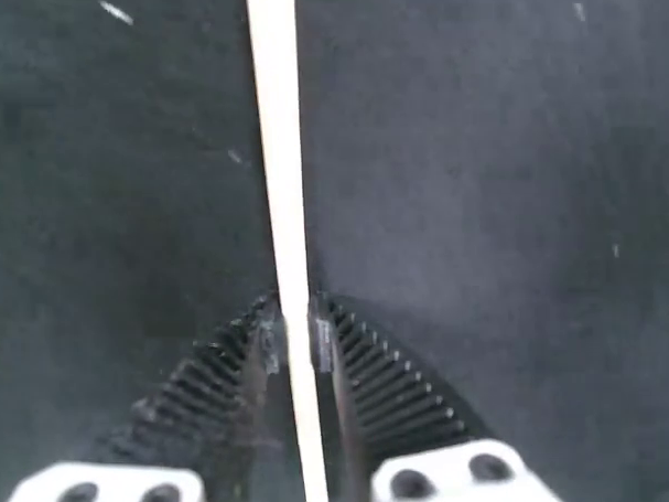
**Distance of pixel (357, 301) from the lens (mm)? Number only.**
117

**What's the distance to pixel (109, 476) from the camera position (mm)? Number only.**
75

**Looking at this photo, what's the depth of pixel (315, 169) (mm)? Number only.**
102

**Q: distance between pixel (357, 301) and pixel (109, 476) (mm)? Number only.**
61

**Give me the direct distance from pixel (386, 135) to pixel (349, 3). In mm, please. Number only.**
25

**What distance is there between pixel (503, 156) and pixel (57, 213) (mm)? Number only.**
93

